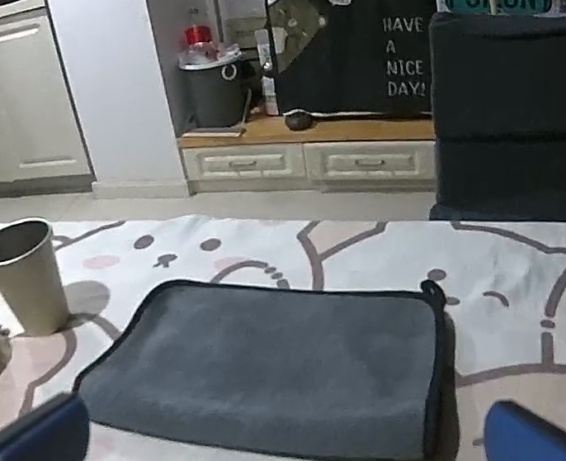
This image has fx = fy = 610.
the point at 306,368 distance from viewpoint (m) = 0.5
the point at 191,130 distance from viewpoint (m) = 2.4
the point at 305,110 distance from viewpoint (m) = 2.3
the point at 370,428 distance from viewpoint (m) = 0.4
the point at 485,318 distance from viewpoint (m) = 0.5
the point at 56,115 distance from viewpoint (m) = 2.5
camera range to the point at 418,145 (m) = 2.1
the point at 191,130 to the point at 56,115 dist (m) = 0.6
